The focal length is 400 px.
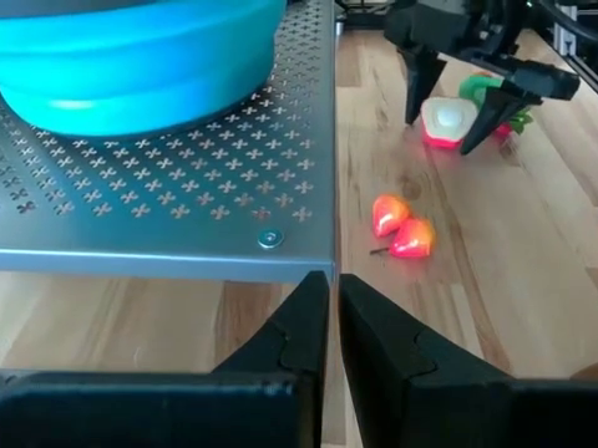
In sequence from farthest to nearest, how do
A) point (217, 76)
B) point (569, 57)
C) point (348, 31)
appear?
point (348, 31), point (569, 57), point (217, 76)

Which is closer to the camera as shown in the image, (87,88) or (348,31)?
(87,88)

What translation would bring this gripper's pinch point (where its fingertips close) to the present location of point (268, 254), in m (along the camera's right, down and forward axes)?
(-0.019, -0.009, 0.029)

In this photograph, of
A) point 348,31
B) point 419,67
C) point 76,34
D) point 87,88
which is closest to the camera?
point 76,34

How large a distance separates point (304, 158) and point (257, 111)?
0.049 m

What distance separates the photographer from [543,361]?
0.252m

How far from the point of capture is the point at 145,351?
263 millimetres

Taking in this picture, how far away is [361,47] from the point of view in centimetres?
61.9

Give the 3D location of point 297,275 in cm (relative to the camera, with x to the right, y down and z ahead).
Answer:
(-0.1, 1.8, 13.9)

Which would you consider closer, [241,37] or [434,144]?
[241,37]

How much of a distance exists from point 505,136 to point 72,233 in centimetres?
43.1

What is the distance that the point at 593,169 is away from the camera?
0.392m

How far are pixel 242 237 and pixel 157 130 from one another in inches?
2.93

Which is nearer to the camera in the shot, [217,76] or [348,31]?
[217,76]

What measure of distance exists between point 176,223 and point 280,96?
0.344 ft

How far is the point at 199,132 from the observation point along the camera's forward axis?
0.643ft

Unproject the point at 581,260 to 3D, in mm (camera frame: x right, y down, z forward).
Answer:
(217, 28, 310)

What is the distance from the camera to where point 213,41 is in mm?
159

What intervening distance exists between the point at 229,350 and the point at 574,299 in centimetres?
24.3

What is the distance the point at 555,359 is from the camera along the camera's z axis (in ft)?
0.829

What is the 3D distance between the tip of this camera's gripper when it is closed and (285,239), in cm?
3.9

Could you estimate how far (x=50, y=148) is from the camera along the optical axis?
0.190m

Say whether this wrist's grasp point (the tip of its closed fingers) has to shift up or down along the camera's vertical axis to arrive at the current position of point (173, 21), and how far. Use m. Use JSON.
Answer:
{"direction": "up", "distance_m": 0.090}

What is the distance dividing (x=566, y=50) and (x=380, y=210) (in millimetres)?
485

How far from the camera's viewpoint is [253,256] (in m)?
0.138

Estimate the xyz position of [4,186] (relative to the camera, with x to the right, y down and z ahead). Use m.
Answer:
(-0.127, -0.016, 0.170)

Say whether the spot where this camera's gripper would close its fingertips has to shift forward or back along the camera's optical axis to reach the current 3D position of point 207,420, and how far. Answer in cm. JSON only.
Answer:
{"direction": "back", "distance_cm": 7.4}
